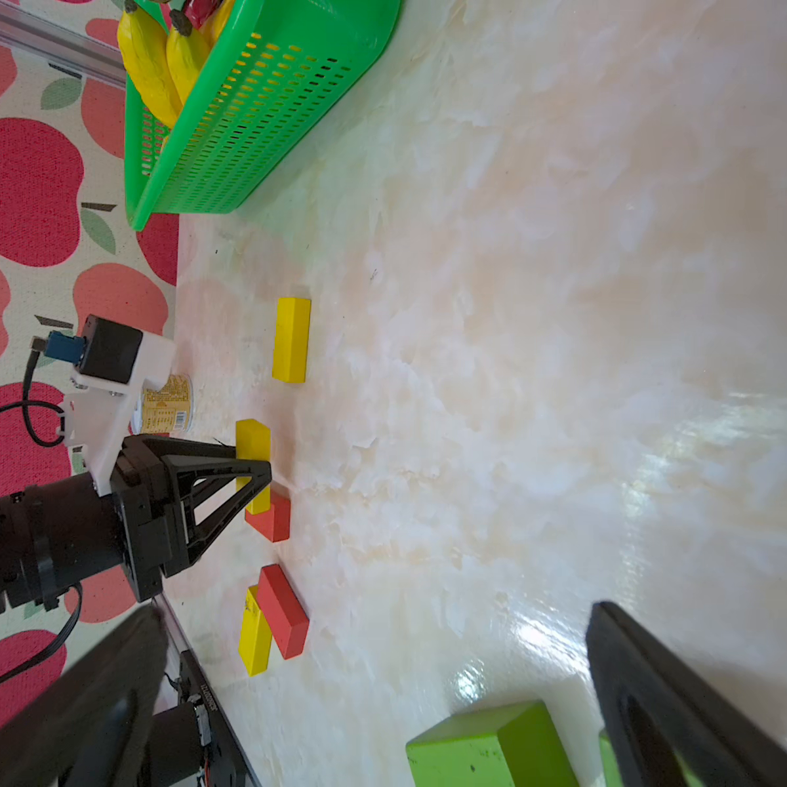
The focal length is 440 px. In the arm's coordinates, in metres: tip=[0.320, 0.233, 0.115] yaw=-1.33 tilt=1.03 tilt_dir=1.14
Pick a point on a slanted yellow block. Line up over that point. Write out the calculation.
Slanted yellow block: at (252, 433)
Spot straight below the gripper: (603, 554)
Error right in the image ≈ -0.216 m
Error up in the image ≈ 0.039 m
Image right, in the arm's axes = (cos(yaw), sin(yaw)) = (cos(-1.33), sin(-1.33)) = (0.238, -0.971)
Image up, in the arm's axes = (-sin(yaw), cos(yaw)) = (0.971, 0.238)
Move = error right × image right + error up × image up = -0.216 × (0.238, -0.971) + 0.039 × (0.971, 0.238) = (-0.014, 0.219) m
New position = tip + move = (0.320, 0.233) + (-0.014, 0.219) = (0.306, 0.452) m
Length of the move = √((-0.014)² + 0.219²) = 0.219 m
Already lined up (within 0.02 m)? 0.219 ≥ 0.02, so no
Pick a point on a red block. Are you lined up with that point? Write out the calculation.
Red block: at (286, 618)
Spot straight below the gripper: (603, 554)
Error right in the image ≈ -0.227 m
Error up in the image ≈ -0.089 m
Image right, in the arm's axes = (cos(yaw), sin(yaw)) = (cos(-1.33), sin(-1.33)) = (0.238, -0.971)
Image up, in the arm's axes = (-sin(yaw), cos(yaw)) = (0.971, 0.238)
Move = error right × image right + error up × image up = -0.227 × (0.238, -0.971) + (-0.089) × (0.971, 0.238) = (-0.140, 0.199) m
New position = tip + move = (0.320, 0.233) + (-0.140, 0.199) = (0.180, 0.432) m
Length of the move = √((-0.140)² + 0.199²) = 0.243 m
Lined up (within 0.02 m)? 0.243 ≥ 0.02, so no
